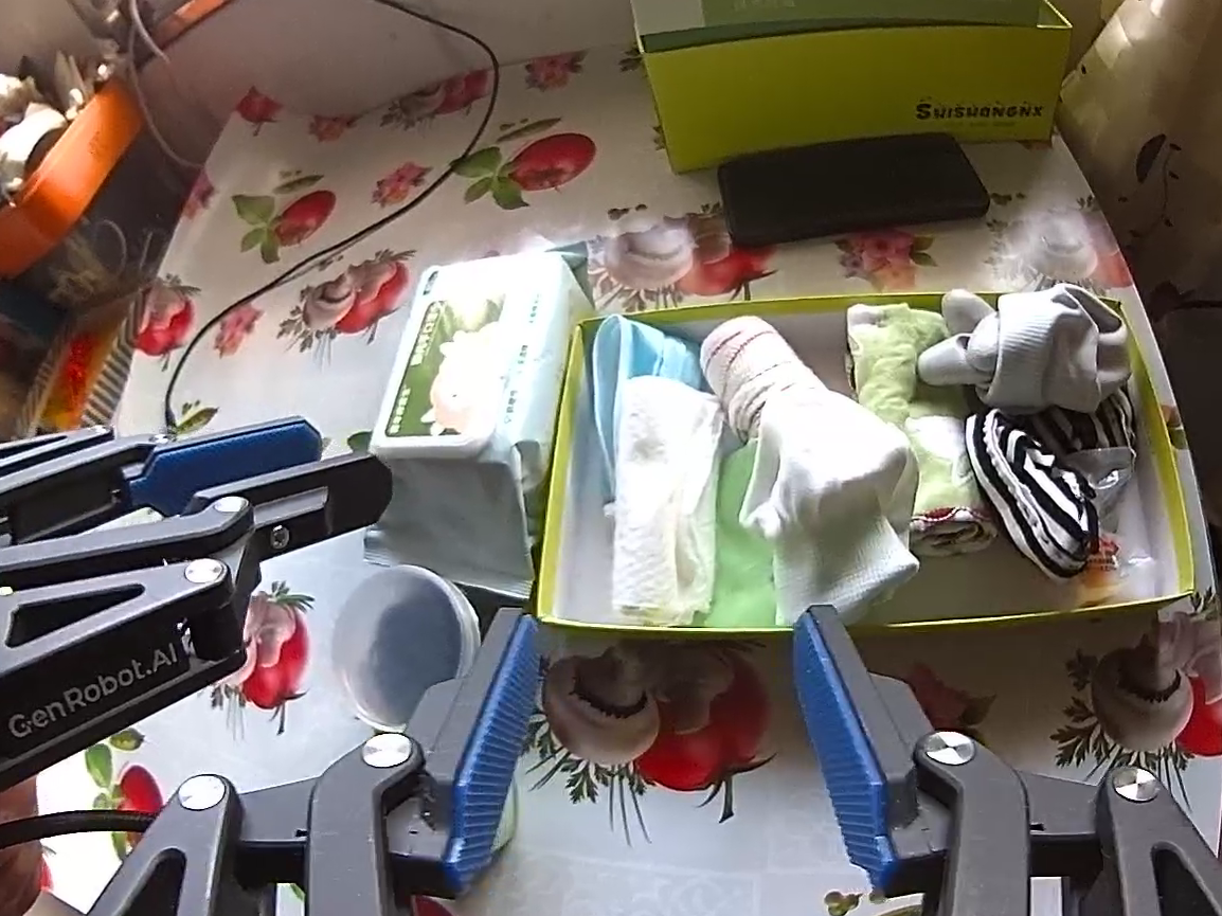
A curtain drawn across the picture starting from the left side would cover which first, the white sock seen at <833, 499> or the black-and-white striped sock seen at <1035, 488>?
the white sock
For a narrow frame that holds only half the photo, right or left, which half should go in so the white sock seen at <833, 499> is included?
right
Would the pale green cloth seen at <886, 361> be on the left or right hand side of a person facing the camera head-on?
left
